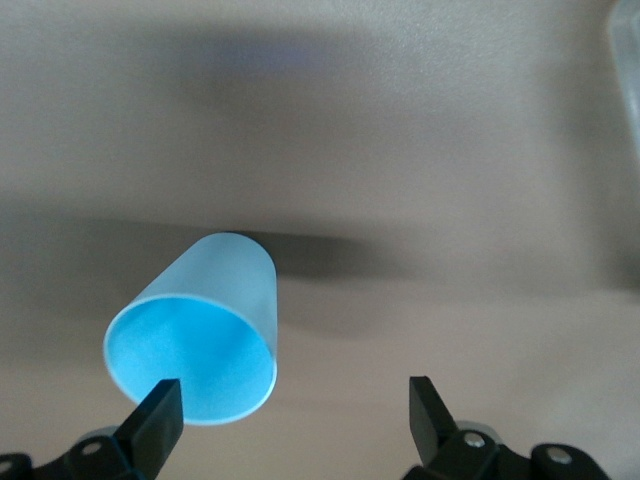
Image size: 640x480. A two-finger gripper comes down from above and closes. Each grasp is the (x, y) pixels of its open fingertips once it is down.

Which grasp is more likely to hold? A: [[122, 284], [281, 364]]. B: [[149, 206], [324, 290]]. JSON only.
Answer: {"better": "A", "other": "slips"}

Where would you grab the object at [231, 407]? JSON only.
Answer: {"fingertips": [[119, 288], [289, 355]]}

